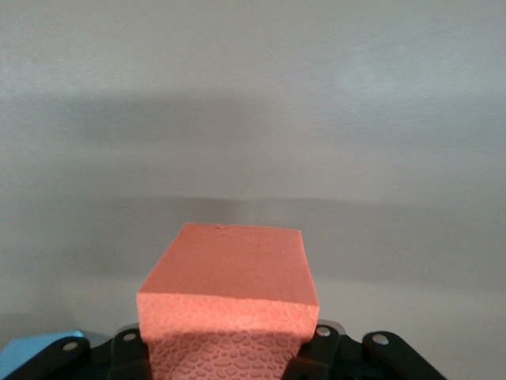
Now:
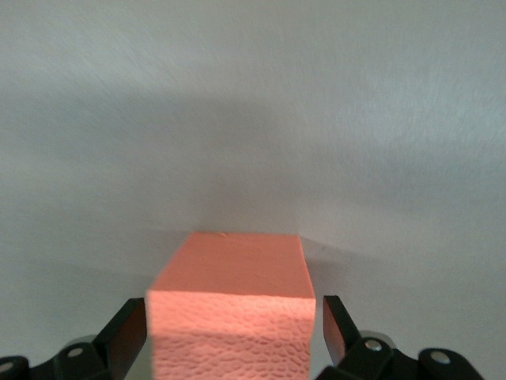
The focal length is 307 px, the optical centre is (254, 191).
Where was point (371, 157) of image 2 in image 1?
[92, 220]
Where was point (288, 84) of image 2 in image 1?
[23, 183]
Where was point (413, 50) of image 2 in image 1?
[92, 151]
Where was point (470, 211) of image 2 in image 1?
[169, 244]
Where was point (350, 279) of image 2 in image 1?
[111, 297]
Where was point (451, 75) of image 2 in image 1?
[122, 162]
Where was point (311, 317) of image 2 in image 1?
moved
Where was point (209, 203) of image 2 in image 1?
[1, 263]
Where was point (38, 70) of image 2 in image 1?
out of view
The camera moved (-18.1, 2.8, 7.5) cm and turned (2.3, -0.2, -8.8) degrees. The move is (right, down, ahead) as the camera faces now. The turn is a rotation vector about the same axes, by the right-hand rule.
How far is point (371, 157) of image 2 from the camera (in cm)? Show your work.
In image 1: (92, 220)
Lens distortion: small
With the camera's turn undone = (92, 220) rotated by (-2.3, 0.2, 8.8) degrees = (89, 207)
Disparity in x = 89 - 371 = -282 px
Pixels from centre = 89 - 254 = -165 px
Depth = (focal length * move right - pixels from centre * move ahead) / disparity = (307 * (-18.1) - (-165) * 7.5) / (-282) = (-5556.7 - (-1237.5)) / (-282) = -4319.2 / (-282) = 15.3 cm
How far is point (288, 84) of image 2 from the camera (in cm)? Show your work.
In image 1: (23, 183)
Lens distortion: small
With the camera's turn undone = (23, 183) rotated by (-2.3, 0.2, 8.8) degrees = (28, 160)
Disparity in x = 28 - 288 = -260 px
Pixels from centre = 28 - 254 = -226 px
Depth = (focal length * move right - pixels from centre * move ahead) / disparity = (307 * (-18.1) - (-226) * 7.5) / (-260) = (-5556.7 - (-1695)) / (-260) = -3861.7 / (-260) = 14.9 cm
